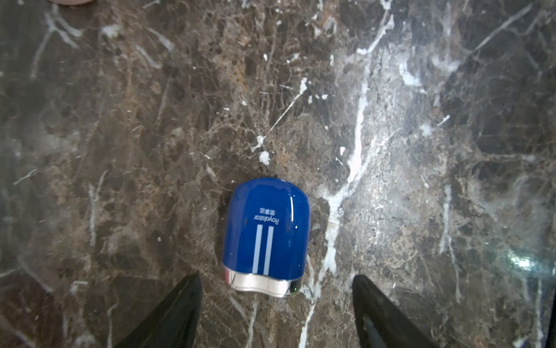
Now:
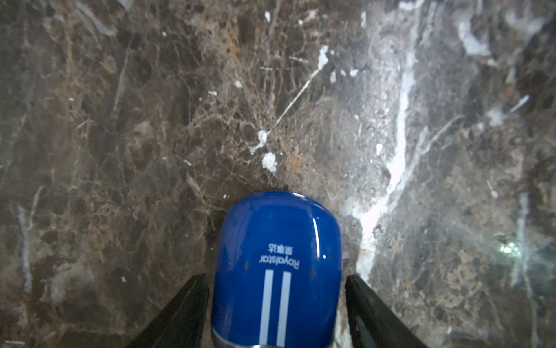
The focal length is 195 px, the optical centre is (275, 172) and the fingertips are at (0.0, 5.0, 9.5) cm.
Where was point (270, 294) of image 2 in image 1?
[260, 240]
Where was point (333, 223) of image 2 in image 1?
[305, 199]
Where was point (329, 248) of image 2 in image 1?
[300, 214]
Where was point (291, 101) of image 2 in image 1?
[280, 115]
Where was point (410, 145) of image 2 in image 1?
[364, 148]
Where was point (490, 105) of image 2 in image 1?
[422, 121]
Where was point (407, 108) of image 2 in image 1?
[362, 122]
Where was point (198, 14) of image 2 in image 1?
[218, 55]
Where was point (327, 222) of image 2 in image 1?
[300, 198]
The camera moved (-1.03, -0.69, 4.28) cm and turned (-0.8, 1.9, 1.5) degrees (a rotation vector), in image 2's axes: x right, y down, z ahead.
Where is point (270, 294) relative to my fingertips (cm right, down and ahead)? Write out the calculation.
Same point in image 1: (260, 240)
Lens distortion: small
Without the rotation = (260, 240) rotated by (0.8, -1.9, -1.5) degrees = (255, 238)
Parallax in y = 238 - 294 = -56 px
Pixels from centre = 238 - 172 = 66 px
Depth = (focal length * move down - pixels from centre * move ahead) / parallax = (195 * (-0.69) - 66 * 4.28) / (-56) = (-134.55 - 282.48) / (-56) = -417.03 / (-56) = 7.4 cm
Right of the camera ≈ -0.2 cm
Down from the camera ≈ 4.3 cm
Offset = (right, down, depth) - fingertips = (-0.2, 4.3, 7.4) - (0.0, 5.0, 9.5) = (-0.2, -0.7, -2.1) cm
Between the fingers? maybe
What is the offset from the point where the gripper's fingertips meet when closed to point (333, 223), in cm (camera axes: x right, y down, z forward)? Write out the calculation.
Same point in image 1: (305, 199)
Lens distortion: small
Without the rotation = (305, 199) rotated by (0.8, -1.9, -1.5) degrees = (299, 195)
Parallax in x = 299 - 333 = -34 px
Pixels from centre = 299 - 275 = 24 px
Depth = (focal length * move right - pixels from centre * move ahead) / parallax = (195 * (-1.03) - 24 * 4.28) / (-34) = (-200.85 - 102.72) / (-34) = -303.57 / (-34) = 8.9 cm
Right of the camera = (x - centre x) * depth / focal length = (333 - 275) * 8.9 / 195 = 2.6 cm
Down from the camera = (y - centre y) * depth / focal length = (223 - 172) * 8.9 / 195 = 2.3 cm
Offset = (right, down, depth) - fingertips = (2.6, 2.3, 8.9) - (0.0, 5.0, 9.5) = (2.6, -2.7, -0.6) cm
Between the fingers? no
